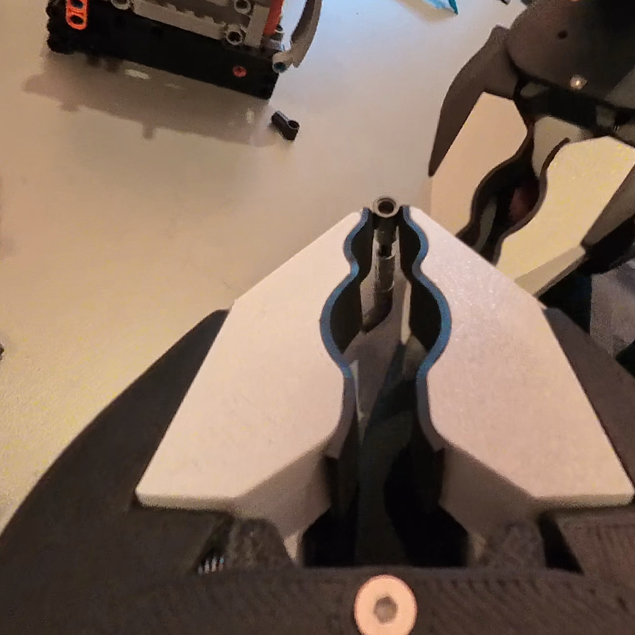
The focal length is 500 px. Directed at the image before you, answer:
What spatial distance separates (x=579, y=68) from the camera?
0.16 meters

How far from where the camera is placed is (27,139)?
0.21 meters

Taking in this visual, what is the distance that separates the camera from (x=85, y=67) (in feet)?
0.79

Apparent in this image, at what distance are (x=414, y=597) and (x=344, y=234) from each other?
80mm

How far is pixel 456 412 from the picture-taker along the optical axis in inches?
2.91

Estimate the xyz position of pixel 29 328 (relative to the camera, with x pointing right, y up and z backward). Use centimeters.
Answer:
(-9.2, -0.2, -18.1)

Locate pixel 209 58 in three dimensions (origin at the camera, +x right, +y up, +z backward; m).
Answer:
(-0.053, 0.133, -0.251)

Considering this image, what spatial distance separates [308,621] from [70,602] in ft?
0.09

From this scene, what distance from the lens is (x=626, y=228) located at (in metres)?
0.17

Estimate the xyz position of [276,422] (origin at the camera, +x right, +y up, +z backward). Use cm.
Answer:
(-0.5, -1.5, -7.7)

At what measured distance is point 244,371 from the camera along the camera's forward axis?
8.5 centimetres

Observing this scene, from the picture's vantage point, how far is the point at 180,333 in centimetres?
19.8

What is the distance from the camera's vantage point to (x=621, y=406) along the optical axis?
0.233 ft

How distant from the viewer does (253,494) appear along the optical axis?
0.224 ft

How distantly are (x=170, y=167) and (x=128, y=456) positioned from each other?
18.3 centimetres
